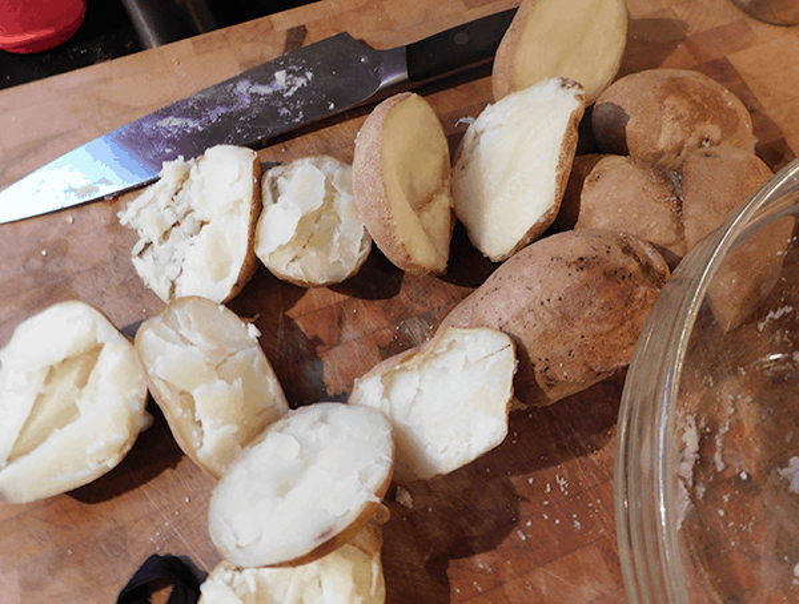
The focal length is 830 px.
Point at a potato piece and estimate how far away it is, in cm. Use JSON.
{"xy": [567, 309], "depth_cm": 33.2}
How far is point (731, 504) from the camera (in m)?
0.329
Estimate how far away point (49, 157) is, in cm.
42.0
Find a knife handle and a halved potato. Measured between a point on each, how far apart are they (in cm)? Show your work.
Knife handle: pixel (457, 47), depth ≈ 42.0 cm
Halved potato: pixel (517, 166), depth ≈ 37.8 cm
Difference across the image ≈ 7.2 cm
Depth difference = 42.0 − 37.8 = 4.2 cm
Distance = √(difference across the image² + depth difference²) = √(7.2² + 4.2²) = 8.3 cm
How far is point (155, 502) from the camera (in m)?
0.364
